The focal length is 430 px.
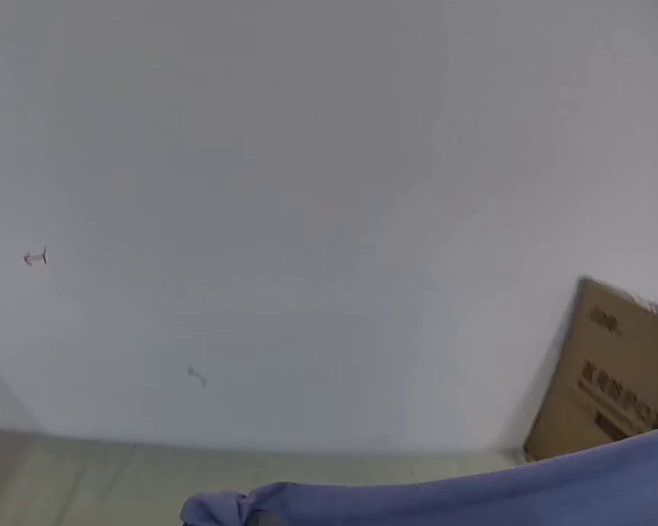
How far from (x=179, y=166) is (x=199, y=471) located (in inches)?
23.16

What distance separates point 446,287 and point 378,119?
1.229 feet

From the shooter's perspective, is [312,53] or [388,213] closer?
[312,53]

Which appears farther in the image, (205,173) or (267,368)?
(267,368)

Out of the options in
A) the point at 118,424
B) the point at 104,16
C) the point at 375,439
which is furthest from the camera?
the point at 375,439

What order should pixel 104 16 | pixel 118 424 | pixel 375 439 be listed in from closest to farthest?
pixel 104 16
pixel 118 424
pixel 375 439

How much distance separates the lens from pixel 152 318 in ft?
2.487

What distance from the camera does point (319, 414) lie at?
0.896 metres

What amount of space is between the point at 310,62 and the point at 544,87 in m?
0.549

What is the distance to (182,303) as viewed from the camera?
77.0cm

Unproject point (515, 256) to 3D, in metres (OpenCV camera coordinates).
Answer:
(0.435, -0.028, 0.954)

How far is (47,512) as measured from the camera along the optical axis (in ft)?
1.696

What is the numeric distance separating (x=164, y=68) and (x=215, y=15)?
0.135 m

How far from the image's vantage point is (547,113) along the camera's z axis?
2.955 ft

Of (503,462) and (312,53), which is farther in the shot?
(503,462)

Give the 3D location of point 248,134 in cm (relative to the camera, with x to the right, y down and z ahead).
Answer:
(-13.6, -23.5, 74.4)

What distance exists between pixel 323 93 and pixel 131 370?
652 mm

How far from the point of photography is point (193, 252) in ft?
2.487

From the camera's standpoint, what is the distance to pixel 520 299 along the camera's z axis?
38.72 inches

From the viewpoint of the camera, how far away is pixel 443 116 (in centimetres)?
83.8

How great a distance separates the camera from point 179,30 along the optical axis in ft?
2.203

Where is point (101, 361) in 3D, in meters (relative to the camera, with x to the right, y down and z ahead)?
(-0.446, 0.188, 0.743)

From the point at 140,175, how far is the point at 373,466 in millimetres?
776
